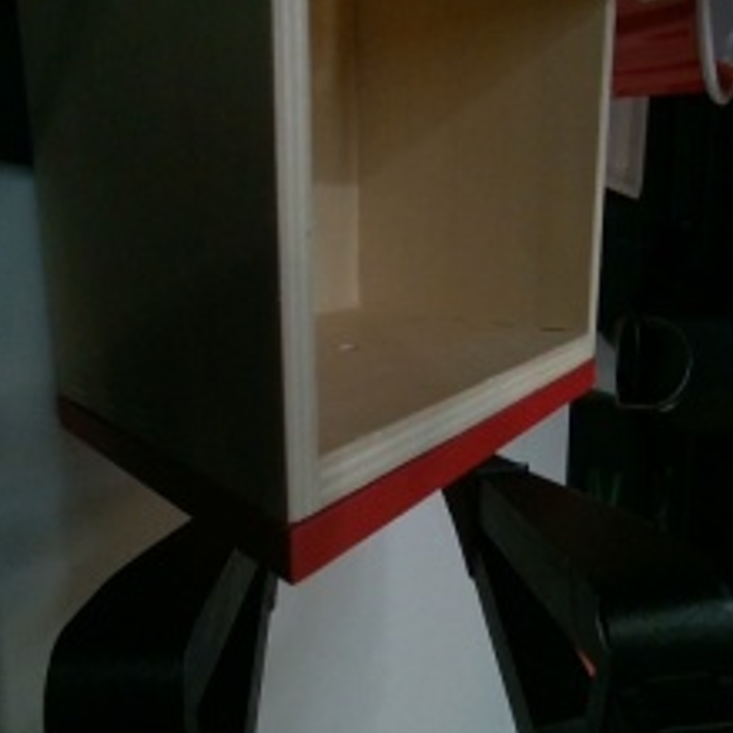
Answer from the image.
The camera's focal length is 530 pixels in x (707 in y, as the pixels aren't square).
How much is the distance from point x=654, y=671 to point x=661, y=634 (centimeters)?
0.4 cm
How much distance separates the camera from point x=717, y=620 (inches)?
2.8 in
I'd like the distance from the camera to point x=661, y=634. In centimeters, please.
7.1 cm
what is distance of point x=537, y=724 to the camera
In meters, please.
0.100 m
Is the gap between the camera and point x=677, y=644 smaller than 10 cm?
yes
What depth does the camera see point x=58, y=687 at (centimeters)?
6.7 cm
